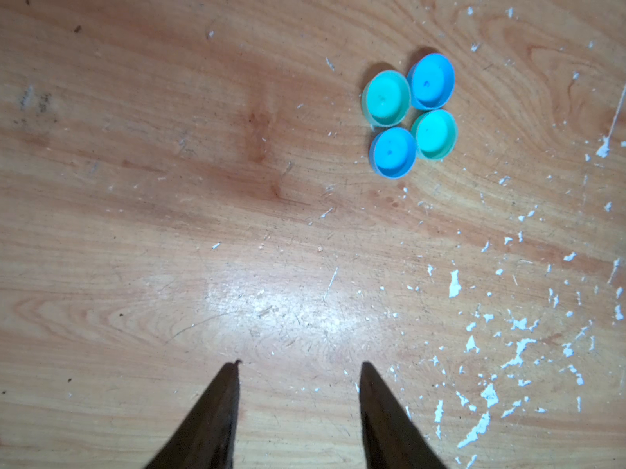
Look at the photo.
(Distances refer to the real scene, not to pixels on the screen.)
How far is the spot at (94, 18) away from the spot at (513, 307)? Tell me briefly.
roughly 30.9 centimetres
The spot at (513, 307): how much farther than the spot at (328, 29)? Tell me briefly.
Just about 8.2 centimetres.
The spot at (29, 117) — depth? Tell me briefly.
Maybe 11.1 centimetres.
